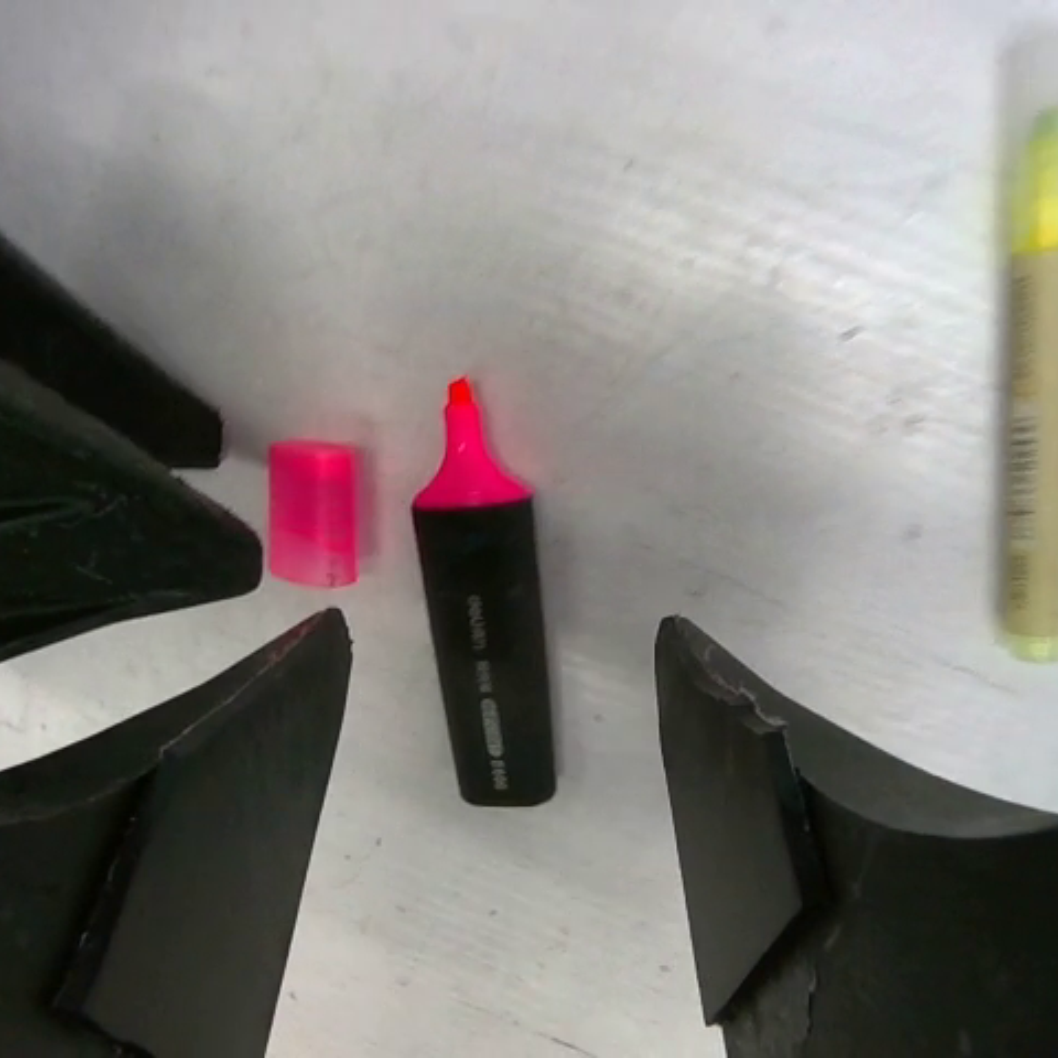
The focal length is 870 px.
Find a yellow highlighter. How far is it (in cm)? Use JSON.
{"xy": [1048, 181], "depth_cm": 16.5}
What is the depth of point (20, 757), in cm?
24.4
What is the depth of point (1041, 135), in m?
0.164
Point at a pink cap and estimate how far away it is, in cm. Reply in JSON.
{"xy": [311, 472], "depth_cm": 19.3}
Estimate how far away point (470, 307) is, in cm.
19.3
